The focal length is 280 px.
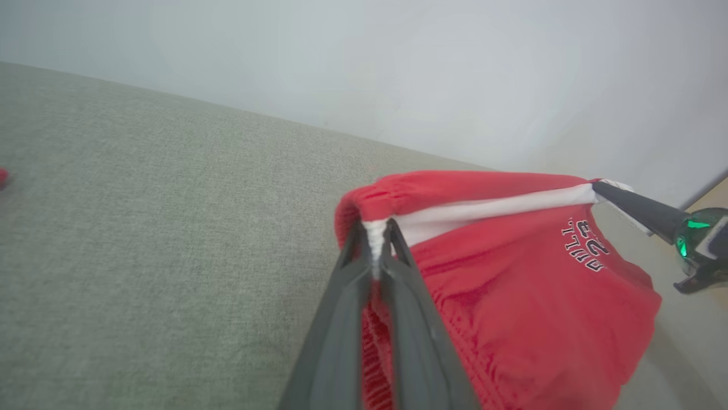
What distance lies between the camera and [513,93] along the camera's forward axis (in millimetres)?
526

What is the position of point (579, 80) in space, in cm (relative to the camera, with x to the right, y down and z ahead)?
(43.5, -23.3, 53.5)

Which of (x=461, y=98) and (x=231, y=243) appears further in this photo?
(x=461, y=98)

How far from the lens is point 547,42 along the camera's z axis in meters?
0.47

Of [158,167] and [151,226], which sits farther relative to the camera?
[158,167]

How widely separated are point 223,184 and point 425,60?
396mm

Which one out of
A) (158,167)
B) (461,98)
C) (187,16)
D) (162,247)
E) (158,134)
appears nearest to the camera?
(162,247)

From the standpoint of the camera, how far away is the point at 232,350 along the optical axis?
0.12m

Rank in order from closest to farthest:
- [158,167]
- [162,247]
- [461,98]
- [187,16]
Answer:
[162,247] < [158,167] < [187,16] < [461,98]

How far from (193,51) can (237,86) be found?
0.07 meters

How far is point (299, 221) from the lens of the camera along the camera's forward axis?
185 millimetres

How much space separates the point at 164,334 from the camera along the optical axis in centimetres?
11.3

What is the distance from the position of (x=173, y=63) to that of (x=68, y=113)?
0.23 meters

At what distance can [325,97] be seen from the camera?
462 millimetres

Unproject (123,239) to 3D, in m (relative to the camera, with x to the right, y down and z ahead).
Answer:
(-0.120, 0.021, 0.136)

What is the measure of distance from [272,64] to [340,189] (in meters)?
0.29

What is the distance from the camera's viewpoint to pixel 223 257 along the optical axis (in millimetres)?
147

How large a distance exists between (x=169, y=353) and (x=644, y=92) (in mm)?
911

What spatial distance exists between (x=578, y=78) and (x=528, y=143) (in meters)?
0.15

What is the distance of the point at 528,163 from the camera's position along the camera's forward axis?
66.0 cm

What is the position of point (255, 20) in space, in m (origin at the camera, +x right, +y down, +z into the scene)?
(-0.144, -0.241, 0.372)

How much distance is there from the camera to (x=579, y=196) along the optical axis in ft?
0.76

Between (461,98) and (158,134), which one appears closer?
(158,134)
